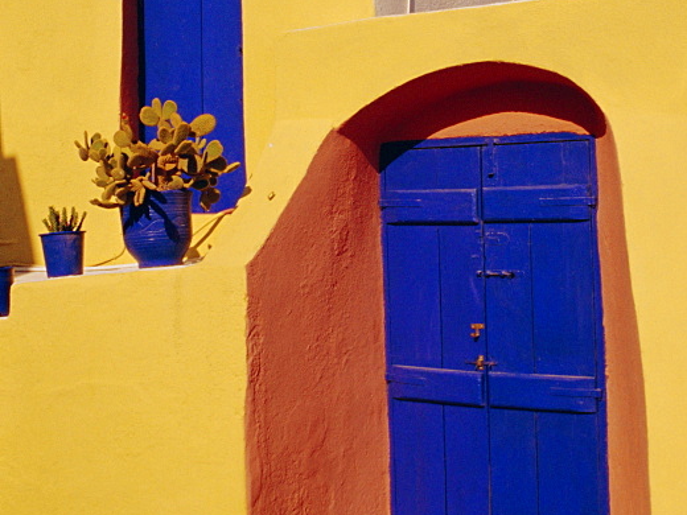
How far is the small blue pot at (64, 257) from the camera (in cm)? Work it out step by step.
Endpoints: (61, 231), (61, 276)
True size: about 23.3 cm
Size in the image = 276 - 231 = 45 px
Focal length: about 1040 px
Depth = focal length * true size / size in the image = 1040 * 23.3 / 45 = 538.5 cm
